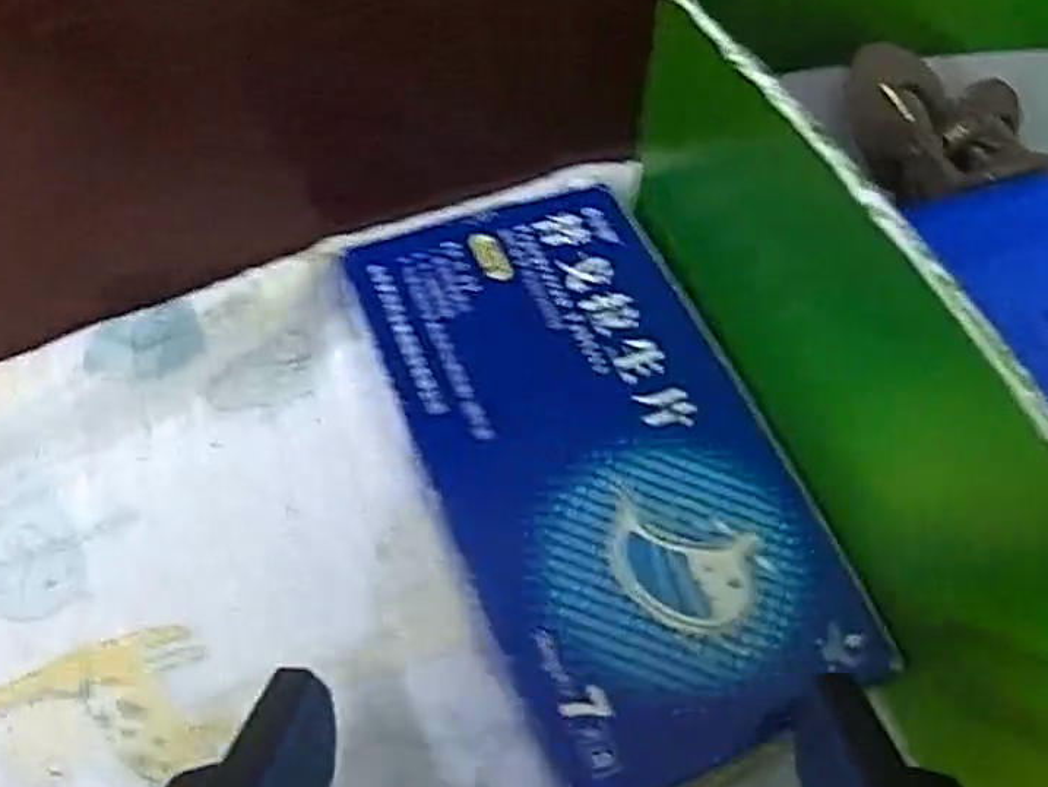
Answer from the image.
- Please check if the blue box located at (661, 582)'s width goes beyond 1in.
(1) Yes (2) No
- 1
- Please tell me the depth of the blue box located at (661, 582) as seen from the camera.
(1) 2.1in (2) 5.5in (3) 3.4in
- 2
